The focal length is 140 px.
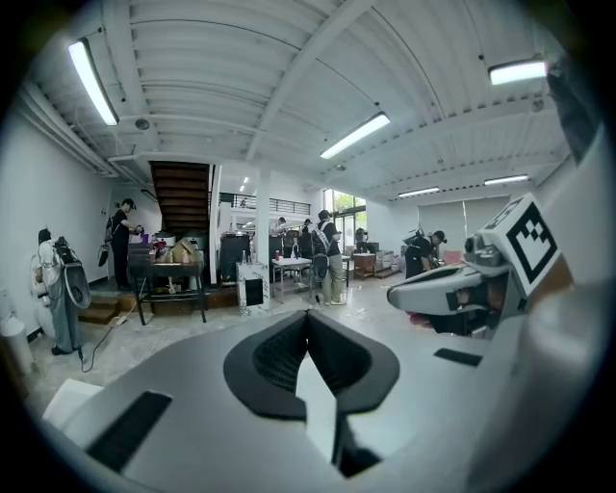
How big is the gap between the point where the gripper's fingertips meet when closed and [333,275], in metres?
2.587

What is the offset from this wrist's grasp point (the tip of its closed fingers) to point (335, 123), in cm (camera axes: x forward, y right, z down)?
(166.7, 39.3, -184.5)

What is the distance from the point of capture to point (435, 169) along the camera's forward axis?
2752 mm

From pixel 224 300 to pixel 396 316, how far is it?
3012 mm

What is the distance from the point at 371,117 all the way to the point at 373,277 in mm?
4423

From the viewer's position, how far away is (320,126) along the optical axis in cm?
185.4

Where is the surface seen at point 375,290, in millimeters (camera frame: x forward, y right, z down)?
(3402, 1714, 1186)

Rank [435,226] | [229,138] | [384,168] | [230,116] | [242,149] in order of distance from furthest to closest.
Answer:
1. [435,226]
2. [384,168]
3. [242,149]
4. [229,138]
5. [230,116]

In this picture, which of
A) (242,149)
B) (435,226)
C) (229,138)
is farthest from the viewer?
(435,226)

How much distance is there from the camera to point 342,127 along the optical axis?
1.851 metres

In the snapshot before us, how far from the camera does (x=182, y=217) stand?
3094mm

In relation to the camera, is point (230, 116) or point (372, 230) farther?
point (372, 230)

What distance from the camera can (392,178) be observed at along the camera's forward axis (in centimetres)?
363.3

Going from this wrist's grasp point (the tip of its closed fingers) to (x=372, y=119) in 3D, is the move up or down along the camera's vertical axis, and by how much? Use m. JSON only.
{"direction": "up", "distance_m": 1.514}

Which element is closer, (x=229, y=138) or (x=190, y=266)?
(x=190, y=266)

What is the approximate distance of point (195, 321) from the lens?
172.0 centimetres

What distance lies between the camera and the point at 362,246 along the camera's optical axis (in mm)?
4807

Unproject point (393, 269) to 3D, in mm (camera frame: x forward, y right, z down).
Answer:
(5241, 3364, 1008)

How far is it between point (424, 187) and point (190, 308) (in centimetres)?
662.6

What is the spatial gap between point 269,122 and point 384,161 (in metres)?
2.575

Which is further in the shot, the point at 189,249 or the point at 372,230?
the point at 372,230

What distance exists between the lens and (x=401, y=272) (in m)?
5.118

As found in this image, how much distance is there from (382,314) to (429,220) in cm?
474.6

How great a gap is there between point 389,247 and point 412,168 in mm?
3393

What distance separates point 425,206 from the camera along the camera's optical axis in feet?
15.548

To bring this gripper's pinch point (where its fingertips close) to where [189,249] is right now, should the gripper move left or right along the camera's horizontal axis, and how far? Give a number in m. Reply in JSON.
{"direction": "left", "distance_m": 1.963}

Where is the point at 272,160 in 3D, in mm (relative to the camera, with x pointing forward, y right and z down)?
(2754, -746, -1756)
